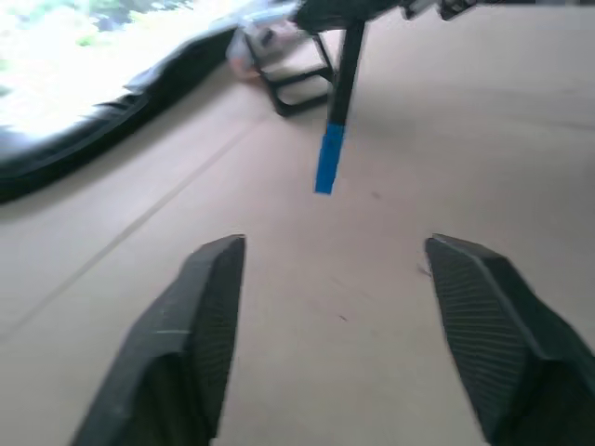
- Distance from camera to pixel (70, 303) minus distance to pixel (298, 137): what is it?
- About -12.2 cm
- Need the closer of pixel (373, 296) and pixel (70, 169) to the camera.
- Pixel (373, 296)
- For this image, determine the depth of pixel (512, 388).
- About 6.3 cm
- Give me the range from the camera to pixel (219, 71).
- About 49.0 cm
